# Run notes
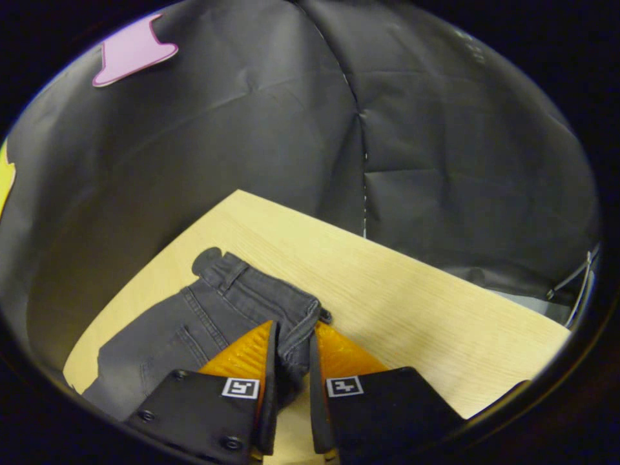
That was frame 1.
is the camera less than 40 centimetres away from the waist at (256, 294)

yes

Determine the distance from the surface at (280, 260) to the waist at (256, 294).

about 5.0 centimetres

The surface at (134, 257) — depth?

about 28.7 centimetres

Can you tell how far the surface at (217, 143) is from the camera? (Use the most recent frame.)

about 31.0 centimetres

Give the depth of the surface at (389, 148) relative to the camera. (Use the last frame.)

about 51.4 centimetres

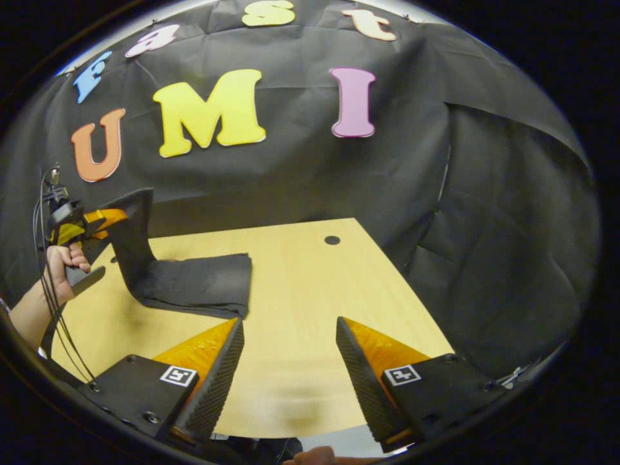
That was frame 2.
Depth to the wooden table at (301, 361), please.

about 32.6 centimetres

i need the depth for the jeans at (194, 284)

about 46.5 centimetres

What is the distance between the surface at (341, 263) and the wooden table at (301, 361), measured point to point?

about 33.3 centimetres

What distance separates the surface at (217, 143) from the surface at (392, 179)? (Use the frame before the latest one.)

about 49.7 centimetres

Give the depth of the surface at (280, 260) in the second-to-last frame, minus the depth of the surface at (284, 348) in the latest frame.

-14.6 centimetres

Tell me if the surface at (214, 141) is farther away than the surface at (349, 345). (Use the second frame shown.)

yes

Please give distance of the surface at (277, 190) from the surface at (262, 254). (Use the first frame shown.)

about 24.4 centimetres

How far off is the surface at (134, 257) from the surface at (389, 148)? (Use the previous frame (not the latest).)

about 68.4 centimetres

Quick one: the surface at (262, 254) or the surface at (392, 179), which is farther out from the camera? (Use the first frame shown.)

the surface at (392, 179)

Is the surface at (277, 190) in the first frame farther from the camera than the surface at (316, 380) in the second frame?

yes

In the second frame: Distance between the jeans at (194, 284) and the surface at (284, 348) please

about 29.7 centimetres

